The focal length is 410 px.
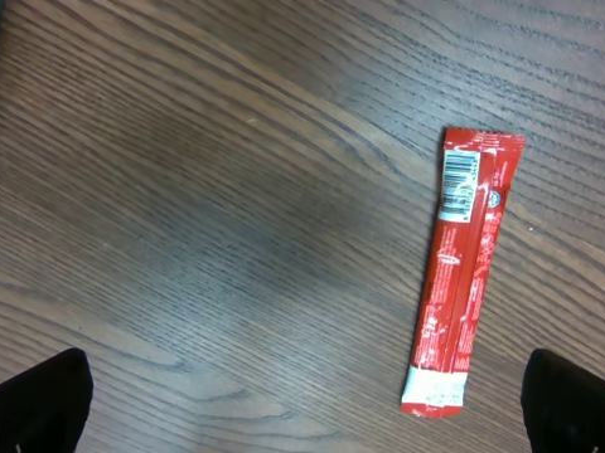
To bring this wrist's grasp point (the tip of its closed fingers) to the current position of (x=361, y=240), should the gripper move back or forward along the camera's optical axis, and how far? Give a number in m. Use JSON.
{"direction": "forward", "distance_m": 0.114}

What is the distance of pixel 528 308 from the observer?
8.53 inches

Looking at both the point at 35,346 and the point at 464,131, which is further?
the point at 35,346

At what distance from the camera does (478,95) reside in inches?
7.36

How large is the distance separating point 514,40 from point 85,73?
7.74 inches

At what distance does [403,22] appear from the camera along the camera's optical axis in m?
0.179

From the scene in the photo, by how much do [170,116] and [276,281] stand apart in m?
0.098

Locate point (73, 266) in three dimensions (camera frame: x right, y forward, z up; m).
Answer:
(-0.124, 0.220, -0.022)

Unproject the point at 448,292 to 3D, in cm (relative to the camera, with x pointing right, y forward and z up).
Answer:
(7.3, 20.6, -3.3)

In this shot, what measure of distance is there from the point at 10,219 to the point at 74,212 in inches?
1.44

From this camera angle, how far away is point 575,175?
0.195 m

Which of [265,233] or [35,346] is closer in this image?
[265,233]

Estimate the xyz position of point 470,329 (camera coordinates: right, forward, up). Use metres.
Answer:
(0.087, 0.212, -0.053)

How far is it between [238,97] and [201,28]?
3.4 centimetres

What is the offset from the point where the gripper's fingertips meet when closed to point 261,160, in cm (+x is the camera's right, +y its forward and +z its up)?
(-1.9, 10.4, 6.6)

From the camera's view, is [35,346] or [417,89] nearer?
[417,89]

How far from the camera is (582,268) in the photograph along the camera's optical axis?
0.209m

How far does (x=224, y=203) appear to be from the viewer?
20.6 cm

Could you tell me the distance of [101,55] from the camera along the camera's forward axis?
188mm

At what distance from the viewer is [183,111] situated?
0.194m

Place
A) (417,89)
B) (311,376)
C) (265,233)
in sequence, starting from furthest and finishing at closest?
(311,376) → (265,233) → (417,89)

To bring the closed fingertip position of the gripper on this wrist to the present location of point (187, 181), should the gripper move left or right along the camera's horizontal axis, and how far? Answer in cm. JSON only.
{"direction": "left", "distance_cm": 5.6}

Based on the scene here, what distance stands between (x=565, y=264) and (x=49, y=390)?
226 millimetres

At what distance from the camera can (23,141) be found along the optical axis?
7.93 inches

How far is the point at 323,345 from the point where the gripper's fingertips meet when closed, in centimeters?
13.8

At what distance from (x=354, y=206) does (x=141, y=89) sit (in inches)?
4.57

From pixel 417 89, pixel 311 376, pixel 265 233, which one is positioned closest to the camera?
pixel 417 89
